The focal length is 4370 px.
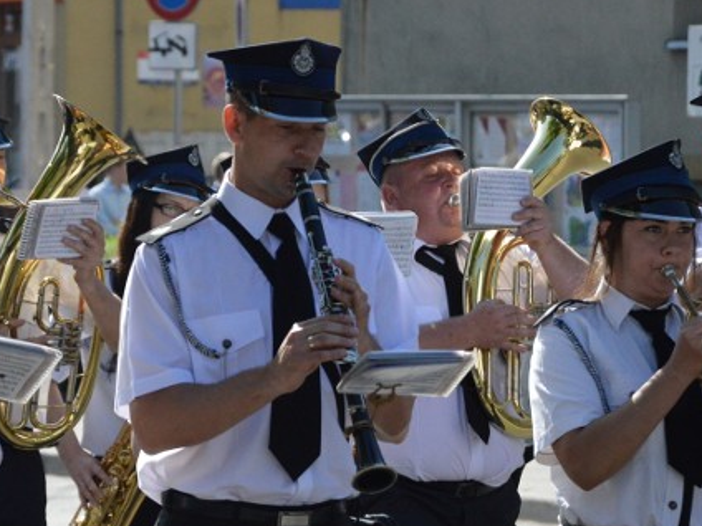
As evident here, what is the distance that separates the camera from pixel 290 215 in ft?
32.1

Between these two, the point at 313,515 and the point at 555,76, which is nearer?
the point at 313,515

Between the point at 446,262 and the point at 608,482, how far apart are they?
334 centimetres

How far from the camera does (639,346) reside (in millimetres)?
10087

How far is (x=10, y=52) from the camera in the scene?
71.8 meters

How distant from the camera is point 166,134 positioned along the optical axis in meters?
67.7

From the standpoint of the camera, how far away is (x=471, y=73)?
37.6m

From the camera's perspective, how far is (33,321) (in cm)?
1368

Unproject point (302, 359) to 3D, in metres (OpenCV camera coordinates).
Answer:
(-0.10, 0.20, 8.88)

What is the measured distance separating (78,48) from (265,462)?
195ft

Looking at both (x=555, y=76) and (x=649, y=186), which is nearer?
(x=649, y=186)

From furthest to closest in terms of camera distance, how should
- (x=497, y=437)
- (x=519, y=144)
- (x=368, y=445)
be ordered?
(x=519, y=144), (x=497, y=437), (x=368, y=445)

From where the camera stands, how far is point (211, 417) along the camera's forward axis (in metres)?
9.22

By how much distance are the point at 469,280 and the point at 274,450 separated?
12.3 feet

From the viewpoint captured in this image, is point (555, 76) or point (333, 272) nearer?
point (333, 272)

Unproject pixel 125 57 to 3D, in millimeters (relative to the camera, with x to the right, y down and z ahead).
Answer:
(-3553, -3241, 68796)

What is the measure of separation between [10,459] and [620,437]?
3.74m

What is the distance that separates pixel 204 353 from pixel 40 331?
421cm

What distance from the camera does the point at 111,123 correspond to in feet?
228

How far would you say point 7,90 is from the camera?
73408 millimetres

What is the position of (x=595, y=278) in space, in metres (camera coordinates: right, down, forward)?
(0.58, 0.04, 10.38)

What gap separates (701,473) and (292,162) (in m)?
1.18

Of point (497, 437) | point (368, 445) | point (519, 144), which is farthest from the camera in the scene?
point (519, 144)
